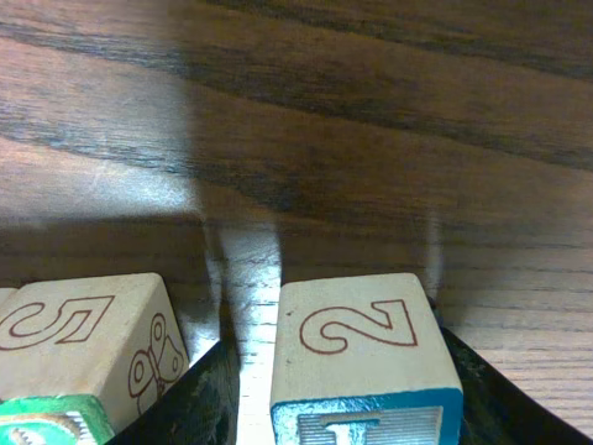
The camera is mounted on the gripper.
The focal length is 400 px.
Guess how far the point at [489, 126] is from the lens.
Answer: I'd say 2.8 inches.
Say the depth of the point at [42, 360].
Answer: Approximately 2.7 inches.
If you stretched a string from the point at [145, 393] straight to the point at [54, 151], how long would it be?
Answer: The distance is about 1.9 inches.
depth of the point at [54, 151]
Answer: Around 2.9 inches.
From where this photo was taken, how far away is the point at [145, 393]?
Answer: The depth is 3.0 inches.
